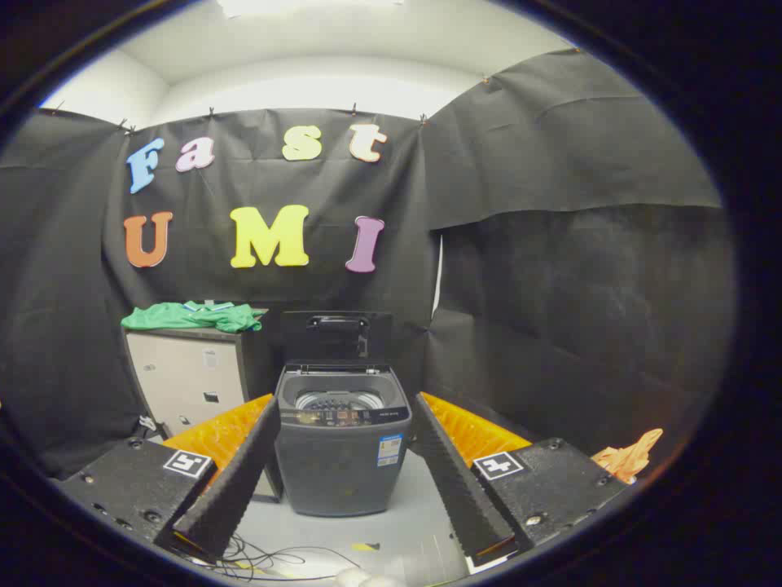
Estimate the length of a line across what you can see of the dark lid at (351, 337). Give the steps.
Physical size ~ 34.8 cm
Opposite edges: (284, 337), (388, 337)
Apparent size = 388 - 284 = 104 px
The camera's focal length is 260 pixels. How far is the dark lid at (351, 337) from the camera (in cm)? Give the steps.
Depth = focal length * physical size / apparent size = 260 * 34.8 / 104 = 87.0 cm
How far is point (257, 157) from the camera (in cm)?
103.5
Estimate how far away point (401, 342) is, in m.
1.26
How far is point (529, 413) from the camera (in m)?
0.65
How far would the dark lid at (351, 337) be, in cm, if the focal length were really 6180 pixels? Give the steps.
Depth = focal length * physical size / apparent size = 6180 * 34.8 / 104 = 2067.9 cm
